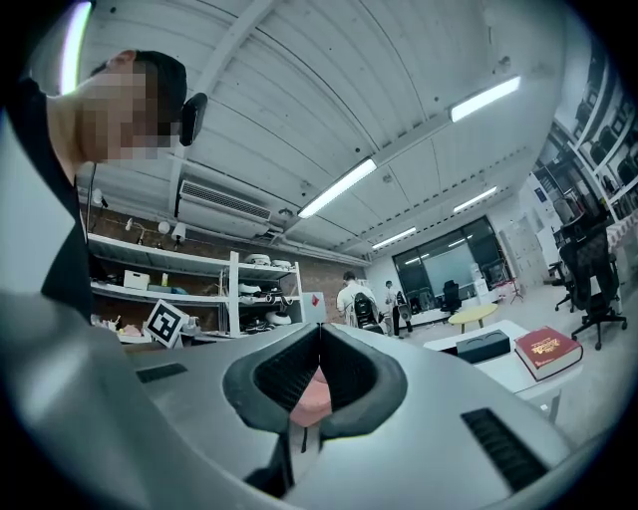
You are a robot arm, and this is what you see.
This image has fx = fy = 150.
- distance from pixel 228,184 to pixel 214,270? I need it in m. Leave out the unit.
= 1.23
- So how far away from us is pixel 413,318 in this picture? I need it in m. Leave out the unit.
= 4.21
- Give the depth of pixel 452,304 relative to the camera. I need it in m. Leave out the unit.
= 3.31
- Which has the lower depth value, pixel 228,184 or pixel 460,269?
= pixel 228,184
